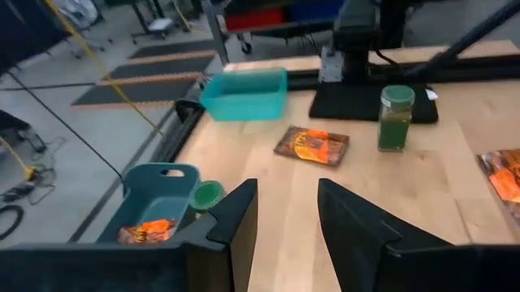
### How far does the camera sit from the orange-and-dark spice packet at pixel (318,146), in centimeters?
48.3

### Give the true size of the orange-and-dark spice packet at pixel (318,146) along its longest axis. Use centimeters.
12.3

